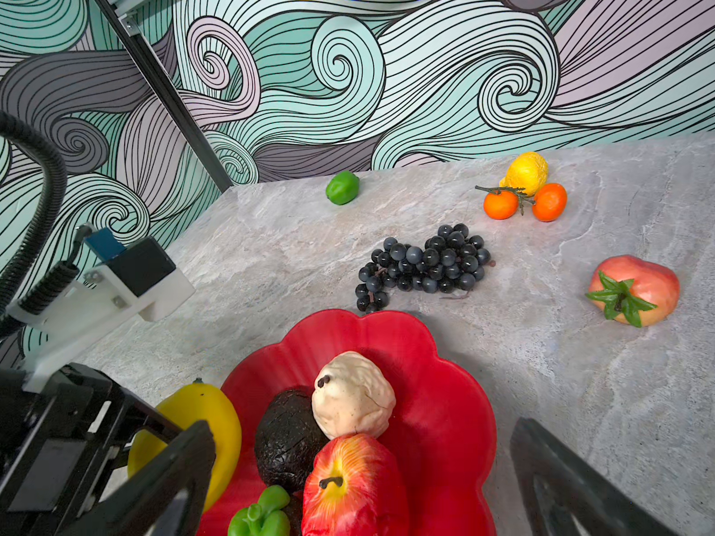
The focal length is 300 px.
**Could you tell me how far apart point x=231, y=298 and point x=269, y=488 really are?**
Estimated: 31.0 centimetres.

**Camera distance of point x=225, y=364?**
38.6 centimetres from the camera.

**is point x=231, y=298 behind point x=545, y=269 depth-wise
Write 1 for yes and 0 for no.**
1

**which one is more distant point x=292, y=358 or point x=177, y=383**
Probably point x=177, y=383.

